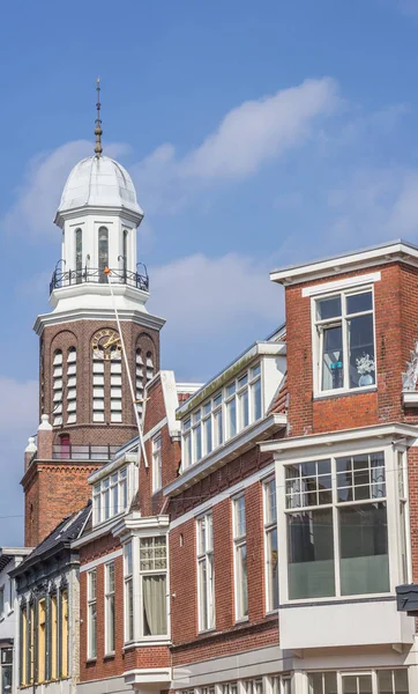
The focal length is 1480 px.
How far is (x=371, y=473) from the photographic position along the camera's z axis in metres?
27.7

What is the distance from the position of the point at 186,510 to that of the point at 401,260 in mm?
11826

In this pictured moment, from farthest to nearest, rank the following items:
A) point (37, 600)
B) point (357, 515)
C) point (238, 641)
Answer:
point (37, 600) > point (238, 641) > point (357, 515)

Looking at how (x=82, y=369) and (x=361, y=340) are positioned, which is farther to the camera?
(x=82, y=369)

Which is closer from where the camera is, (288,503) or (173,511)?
(288,503)

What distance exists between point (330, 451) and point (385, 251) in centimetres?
397

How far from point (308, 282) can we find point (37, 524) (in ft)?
129

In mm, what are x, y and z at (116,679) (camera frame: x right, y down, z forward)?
(-2745, 9805, 43562)

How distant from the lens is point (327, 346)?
2933cm

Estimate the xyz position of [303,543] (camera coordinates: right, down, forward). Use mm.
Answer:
(1822, 3790, 28562)

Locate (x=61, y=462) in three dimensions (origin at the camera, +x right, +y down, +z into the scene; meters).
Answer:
(-6.79, 5.30, 68.00)

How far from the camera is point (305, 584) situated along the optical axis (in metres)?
28.3

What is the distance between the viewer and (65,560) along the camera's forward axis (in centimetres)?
5106

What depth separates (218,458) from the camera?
34375 mm

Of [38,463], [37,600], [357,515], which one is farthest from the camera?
[38,463]

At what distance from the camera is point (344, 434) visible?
91.7ft

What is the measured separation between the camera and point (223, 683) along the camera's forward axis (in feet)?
112

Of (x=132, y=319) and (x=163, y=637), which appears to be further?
(x=132, y=319)

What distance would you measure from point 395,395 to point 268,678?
715cm

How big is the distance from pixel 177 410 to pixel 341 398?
10.7 meters

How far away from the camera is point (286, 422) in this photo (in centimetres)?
2977

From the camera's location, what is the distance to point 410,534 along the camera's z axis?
2742 cm

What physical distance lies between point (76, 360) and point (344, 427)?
46158mm
